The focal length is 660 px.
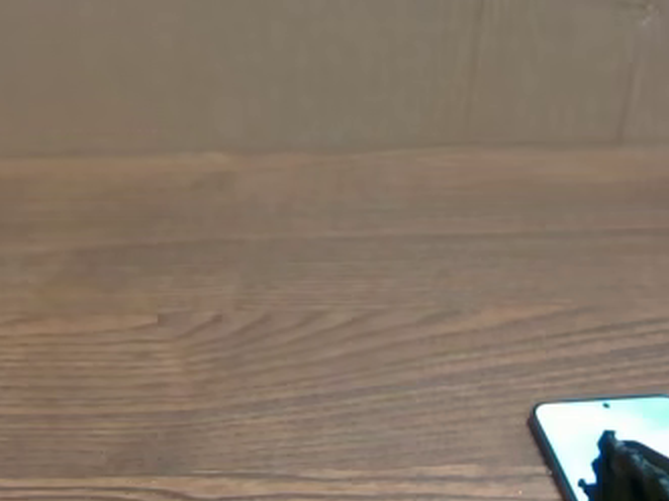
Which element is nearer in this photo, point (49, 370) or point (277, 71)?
point (49, 370)

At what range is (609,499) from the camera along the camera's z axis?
0.318ft

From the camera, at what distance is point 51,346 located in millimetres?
373

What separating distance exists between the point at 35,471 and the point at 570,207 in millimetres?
420

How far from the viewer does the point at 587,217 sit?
51.4 cm

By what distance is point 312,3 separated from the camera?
56.1 centimetres

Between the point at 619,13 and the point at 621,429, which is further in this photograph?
the point at 619,13

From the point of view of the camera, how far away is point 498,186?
0.554 m

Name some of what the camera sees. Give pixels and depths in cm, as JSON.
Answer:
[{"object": "brown cardboard wall", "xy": [245, 9], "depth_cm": 56.0}]

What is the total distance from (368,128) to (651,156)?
0.842ft

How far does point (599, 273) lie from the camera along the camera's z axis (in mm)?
446

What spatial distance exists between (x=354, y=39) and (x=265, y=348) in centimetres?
32.1

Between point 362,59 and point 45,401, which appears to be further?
point 362,59

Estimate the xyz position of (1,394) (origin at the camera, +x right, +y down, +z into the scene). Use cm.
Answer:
(-17.8, 7.7, 33.9)

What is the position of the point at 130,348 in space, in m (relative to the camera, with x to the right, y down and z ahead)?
(-0.118, 0.056, 0.373)

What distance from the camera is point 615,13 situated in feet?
1.909

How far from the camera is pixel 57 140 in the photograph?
607mm

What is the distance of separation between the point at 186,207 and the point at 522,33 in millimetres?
330
